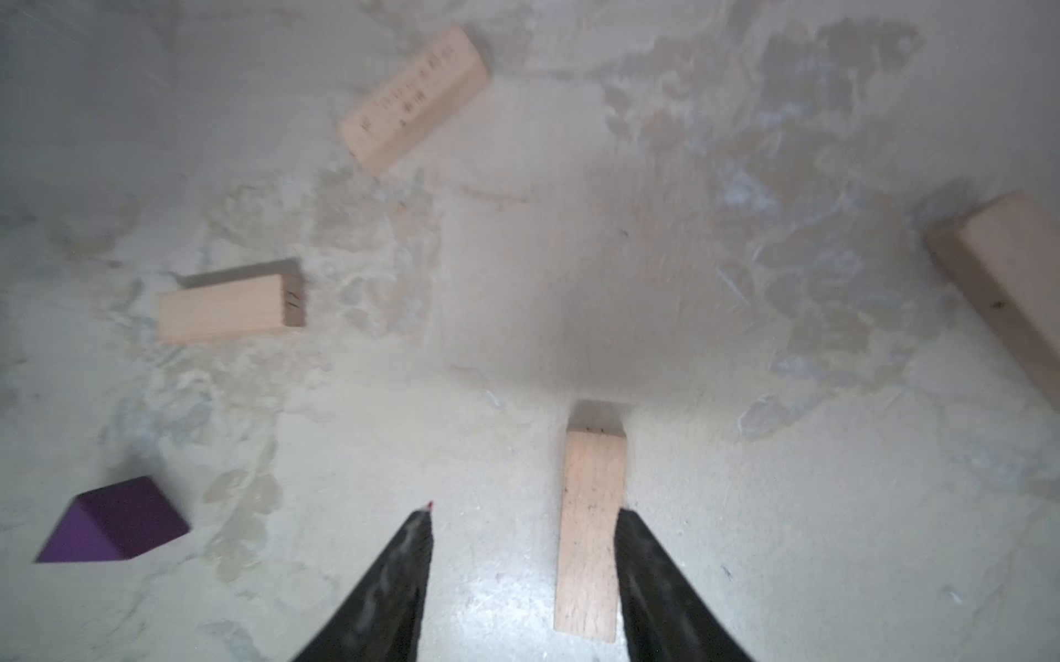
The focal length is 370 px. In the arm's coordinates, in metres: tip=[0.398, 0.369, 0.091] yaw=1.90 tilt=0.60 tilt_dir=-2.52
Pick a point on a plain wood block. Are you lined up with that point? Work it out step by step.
Plain wood block: pixel (248, 307)
Where the gripper would land if lowered vertically: (552, 463)
Error right in the picture ≈ -0.149 m
Error up in the picture ≈ 0.068 m
Picture right, in the arm's axes = (cos(yaw), sin(yaw)) = (cos(1.90), sin(1.90)) = (-0.323, 0.946)
Picture up, in the arm's axes = (-sin(yaw), cos(yaw)) = (-0.946, -0.323)
Move = error right × picture right + error up × picture up = -0.149 × (-0.323, 0.946) + 0.068 × (-0.946, -0.323) = (-0.016, -0.163) m
New position = tip + move = (0.398, 0.369) + (-0.016, -0.163) = (0.382, 0.206) m
Length of the move = √((-0.016)² + (-0.163)²) = 0.164 m
Lined up (within 0.02 m)? 0.164 ≥ 0.02, so no
